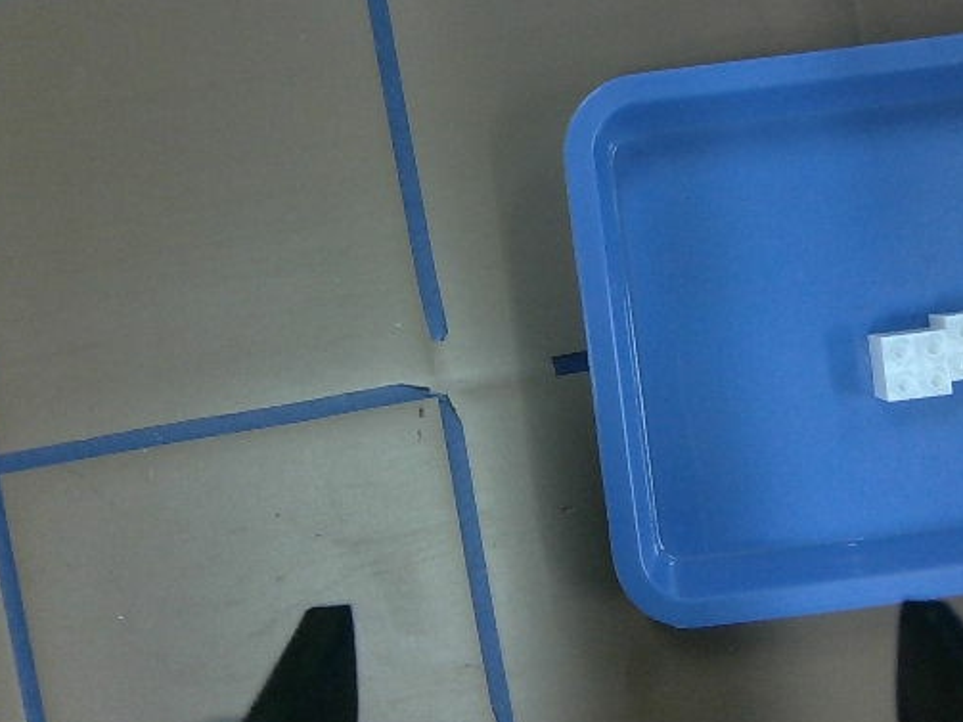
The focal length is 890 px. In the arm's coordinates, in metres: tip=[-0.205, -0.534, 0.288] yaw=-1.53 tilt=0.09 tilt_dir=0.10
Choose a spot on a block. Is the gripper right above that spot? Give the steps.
Block: pixel (908, 359)
Going straight down, the gripper lands at: (592, 404)
Gap right in the image ≈ 0.155 m
Gap up in the image ≈ 0.019 m
Image right, in the arm's axes = (cos(yaw), sin(yaw)) = (cos(-1.53), sin(-1.53)) = (0.041, -0.999)
Image up, in the arm's axes = (-sin(yaw), cos(yaw)) = (0.999, 0.041)
Move = gap right · image right + gap up · image up = 0.155 · (0.041, -0.999) + 0.019 · (0.999, 0.041) = (0.025, -0.154) m
Goal = tip + move = (-0.205, -0.534) + (0.025, -0.154) = (-0.180, -0.688) m
Distance to move = √(0.025² + (-0.154)²) = 0.156 m
Lined up (within 0.02 m)? 0.156 ≥ 0.02, so no
